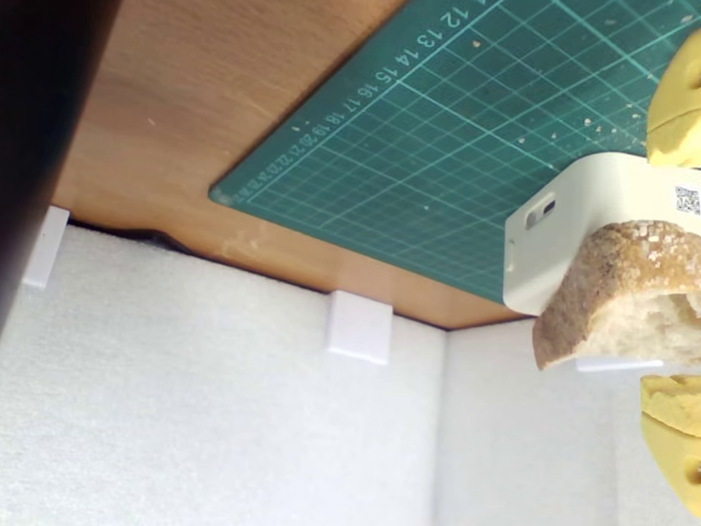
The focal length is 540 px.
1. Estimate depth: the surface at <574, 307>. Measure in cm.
25.8 cm
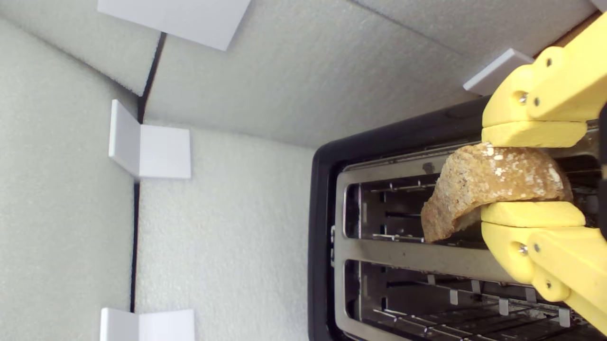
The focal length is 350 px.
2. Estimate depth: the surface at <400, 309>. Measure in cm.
38.2 cm
